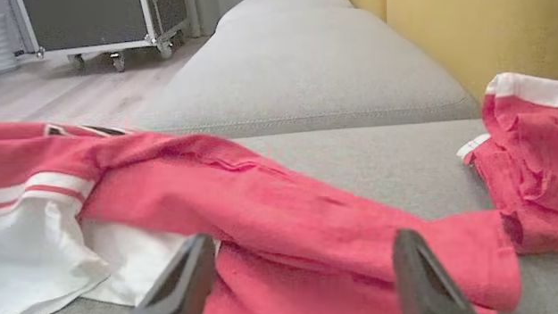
Determine whether the garment at (279,211) or the surface at (490,130) is closer to the camera. The garment at (279,211)
Is it the case that the surface at (317,257) is closer to the camera than the surface at (224,70)? Write 1 for yes and 0 for no. 1
Check if the surface at (80,190) is closer to camera than the surface at (188,94). Write 1 for yes and 0 for no. 1
Give me the range from the camera to the surface at (78,152). Round it. Approximately 27cm
What's the distance to the surface at (550,28) from the camera position? Round it. Approximately 56cm
In the actual world, the surface at (317,257) is how far from the garment at (279,211)? Round it. Approximately 3cm
what's the real distance the surface at (490,130) to the surface at (78,152)
Round it. Approximately 29cm
